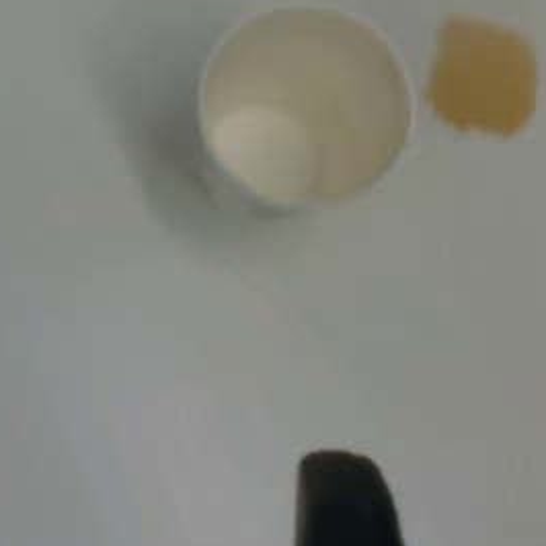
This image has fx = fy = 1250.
Edge to edge, the tea stain at pixel 485,68 spans two inches.
